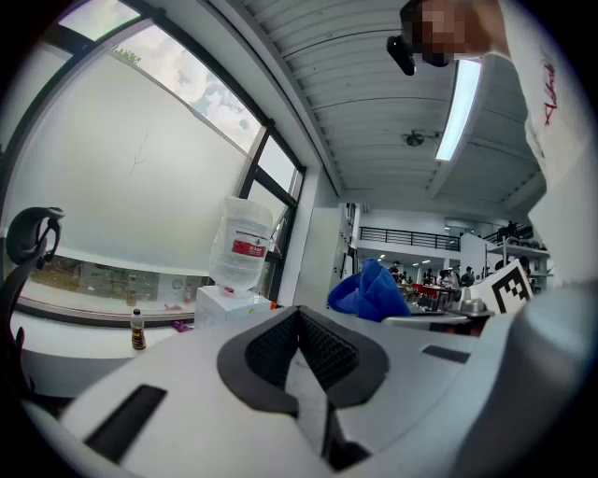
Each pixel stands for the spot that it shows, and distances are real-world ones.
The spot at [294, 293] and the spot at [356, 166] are 233 cm apart.
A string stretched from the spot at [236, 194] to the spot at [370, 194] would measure 273 cm.
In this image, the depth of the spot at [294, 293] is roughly 174 cm.
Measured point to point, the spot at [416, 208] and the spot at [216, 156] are 351 cm apart.
